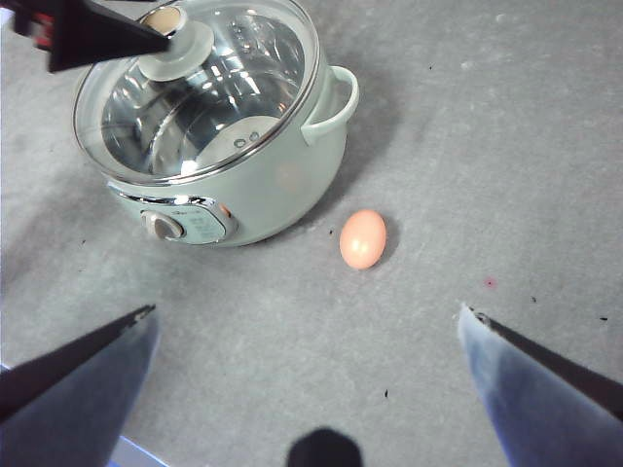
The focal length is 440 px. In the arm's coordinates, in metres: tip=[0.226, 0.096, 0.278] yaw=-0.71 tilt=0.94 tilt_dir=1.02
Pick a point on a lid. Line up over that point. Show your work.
Lid: pixel (173, 116)
Where the gripper would land: (385, 432)
Error right in the image ≈ -0.213 m
Error up in the image ≈ 0.327 m
Image right, in the arm's axes = (cos(yaw), sin(yaw)) = (cos(-0.71), sin(-0.71)) = (0.758, -0.652)
Image up, in the arm's axes = (-sin(yaw), cos(yaw)) = (0.652, 0.758)
Move = error right × image right + error up × image up = -0.213 × (0.758, -0.652) + 0.327 × (0.652, 0.758) = (0.052, 0.387) m
Goal = tip + move = (0.226, 0.096) + (0.052, 0.387) = (0.278, 0.483) m
Length of the move = √(0.052² + 0.387²) = 0.390 m
Already lined up (within 0.02 m)? 0.390 ≥ 0.02, so no
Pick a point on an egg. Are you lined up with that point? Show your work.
Egg: pixel (364, 233)
Where the gripper would land: (385, 432)
Error right in the image ≈ -0.004 m
Error up in the image ≈ 0.160 m
Image right, in the arm's axes = (cos(yaw), sin(yaw)) = (cos(-0.71), sin(-0.71)) = (0.758, -0.652)
Image up, in the arm's axes = (-sin(yaw), cos(yaw)) = (0.652, 0.758)
Move = error right × image right + error up × image up = -0.004 × (0.758, -0.652) + 0.160 × (0.652, 0.758) = (0.101, 0.124) m
Goal = tip + move = (0.226, 0.096) + (0.101, 0.124) = (0.327, 0.220) m
Length of the move = √(0.101² + 0.124²) = 0.160 m
Lined up (within 0.02 m)? 0.160 ≥ 0.02, so no
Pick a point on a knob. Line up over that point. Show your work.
Knob: pixel (161, 228)
Where the gripper would land: (385, 432)
Error right in the image ≈ -0.184 m
Error up in the image ≈ 0.161 m
Image right, in the arm's axes = (cos(yaw), sin(yaw)) = (cos(-0.71), sin(-0.71)) = (0.758, -0.652)
Image up, in the arm's axes = (-sin(yaw), cos(yaw)) = (0.652, 0.758)
Move = error right × image right + error up × image up = -0.184 × (0.758, -0.652) + 0.161 × (0.652, 0.758) = (-0.035, 0.242) m
Goal = tip + move = (0.226, 0.096) + (-0.035, 0.242) = (0.191, 0.338) m
Length of the move = √((-0.035)² + 0.242²) = 0.245 m
Already lined up (within 0.02 m)? 0.245 ≥ 0.02, so no
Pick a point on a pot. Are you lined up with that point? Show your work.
Pot: pixel (215, 135)
Where the gripper would land: (385, 432)
Error right in the image ≈ -0.178 m
Error up in the image ≈ 0.327 m
Image right, in the arm's axes = (cos(yaw), sin(yaw)) = (cos(-0.71), sin(-0.71)) = (0.758, -0.652)
Image up, in the arm's axes = (-sin(yaw), cos(yaw)) = (0.652, 0.758)
Move = error right × image right + error up × image up = -0.178 × (0.758, -0.652) + 0.327 × (0.652, 0.758) = (0.078, 0.364) m
Goal = tip + move = (0.226, 0.096) + (0.078, 0.364) = (0.304, 0.460) m
Length of the move = √(0.078² + 0.364²) = 0.372 m
Lined up (within 0.02 m)? 0.372 ≥ 0.02, so no
